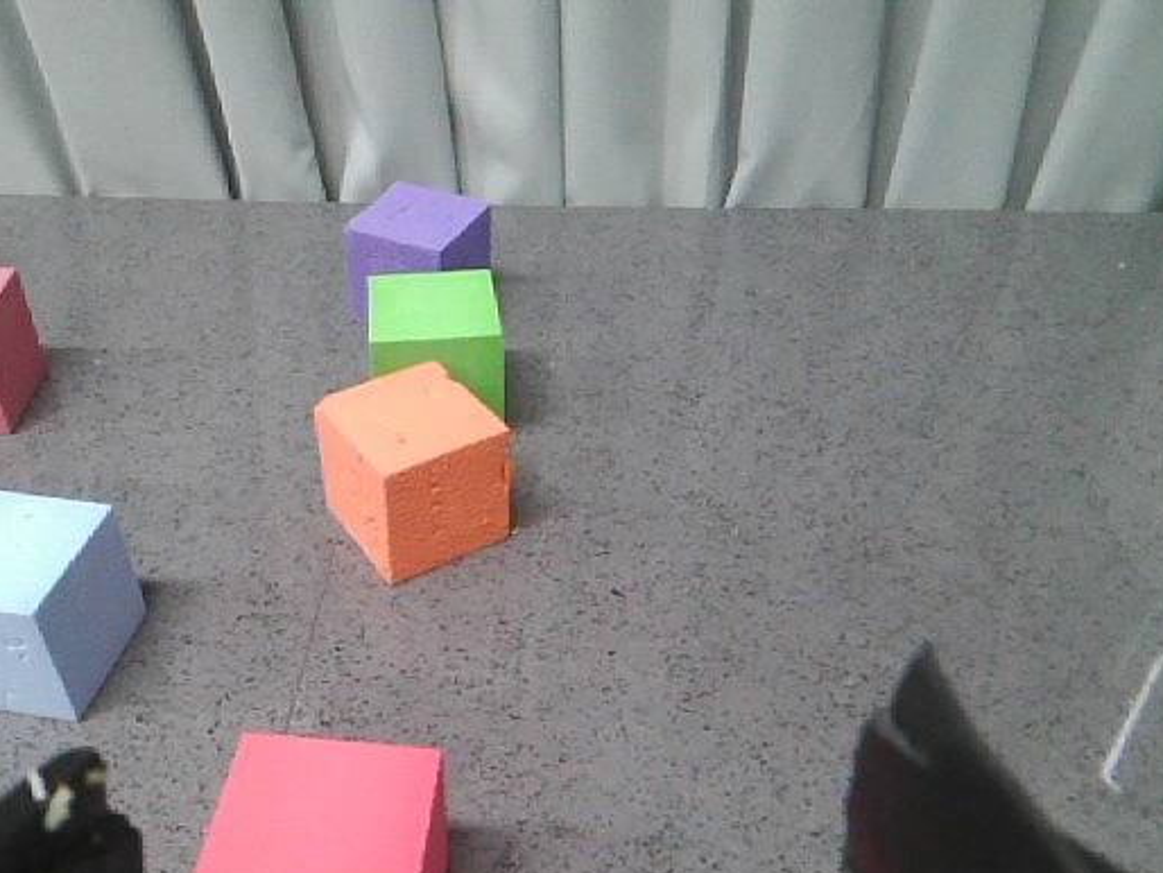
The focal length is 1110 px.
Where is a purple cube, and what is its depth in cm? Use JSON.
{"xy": [419, 227], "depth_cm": 58.8}
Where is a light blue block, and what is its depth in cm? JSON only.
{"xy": [19, 604], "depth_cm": 38.7}
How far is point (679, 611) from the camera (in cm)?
45.7
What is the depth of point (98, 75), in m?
0.700
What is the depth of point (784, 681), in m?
0.427
